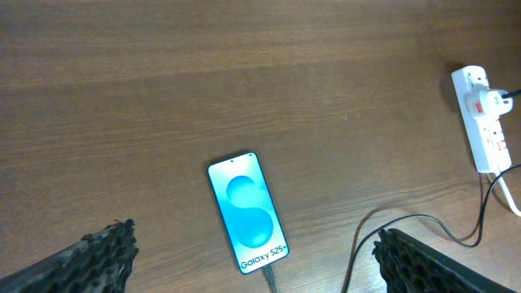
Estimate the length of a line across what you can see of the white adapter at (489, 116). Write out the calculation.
Physical size: about 20.5 cm
Edge pixels: (475, 66), (504, 169)
Size in the image = sqrt((504 - 475)^2 + (169 - 66)^2) = 107 px
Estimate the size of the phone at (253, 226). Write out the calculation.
Physical size: about 15.7 cm
Edge pixels: (229, 158), (266, 264)
Size in the image = sqrt((266 - 229)^2 + (264 - 158)^2) = 112 px
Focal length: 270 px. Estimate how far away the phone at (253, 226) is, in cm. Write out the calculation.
Distance from the camera = focal length * physical size / size in the image = 270 * 15.7 / 112 = 37.8 cm
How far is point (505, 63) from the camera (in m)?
0.577
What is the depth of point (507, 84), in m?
0.568
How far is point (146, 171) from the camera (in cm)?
35.4
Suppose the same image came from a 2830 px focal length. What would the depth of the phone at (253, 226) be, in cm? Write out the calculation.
Distance from the camera = focal length * physical size / size in the image = 2830 * 15.7 / 112 = 396.7 cm
